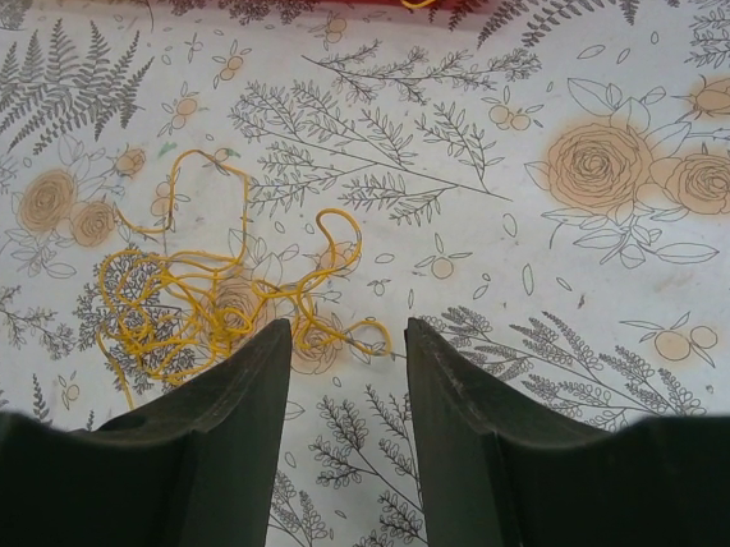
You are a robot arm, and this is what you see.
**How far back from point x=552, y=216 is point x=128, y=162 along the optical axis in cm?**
around 7 cm

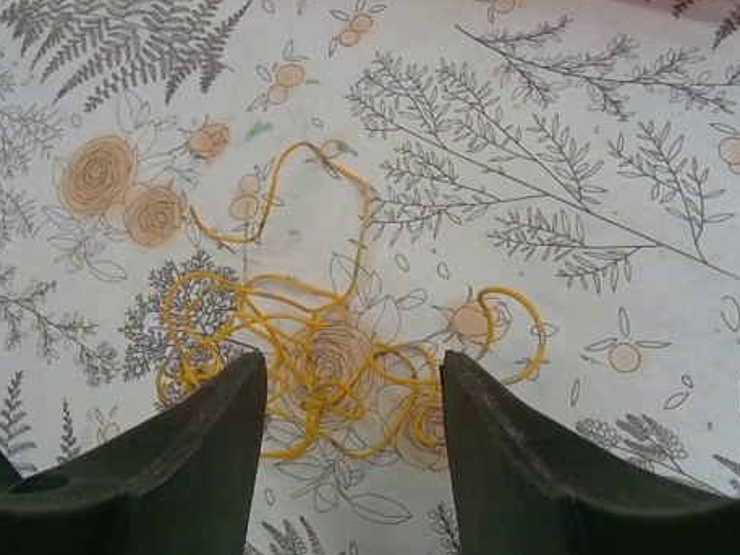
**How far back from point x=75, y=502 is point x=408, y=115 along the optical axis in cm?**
around 18 cm

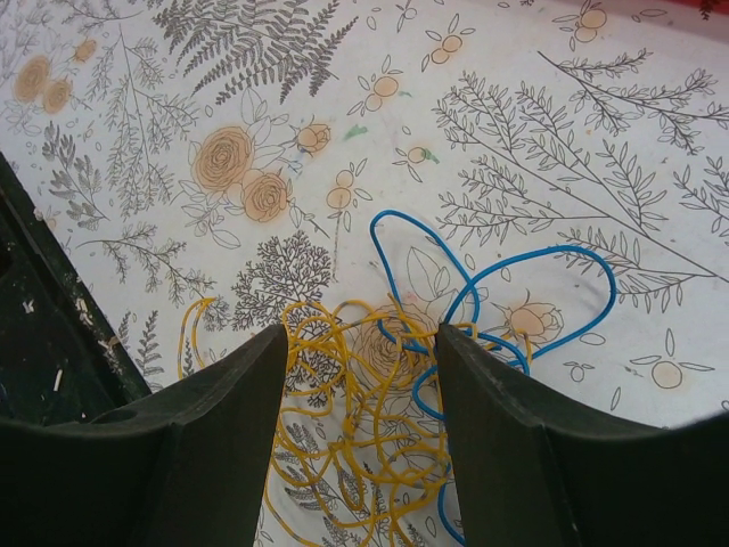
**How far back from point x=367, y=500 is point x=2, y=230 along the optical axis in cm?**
around 14 cm

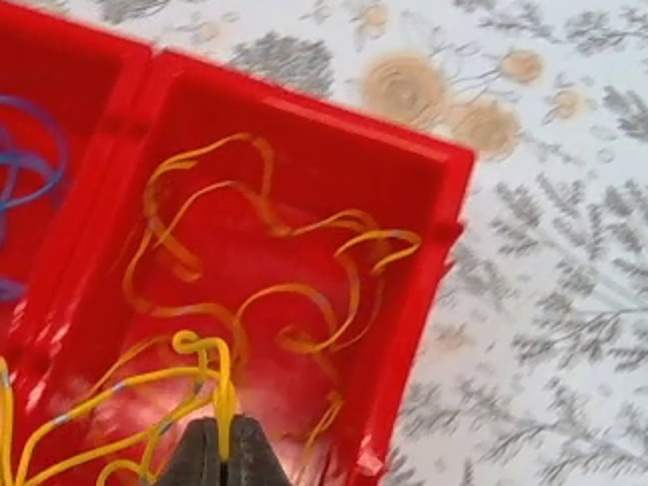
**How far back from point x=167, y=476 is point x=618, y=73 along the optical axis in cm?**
around 29 cm

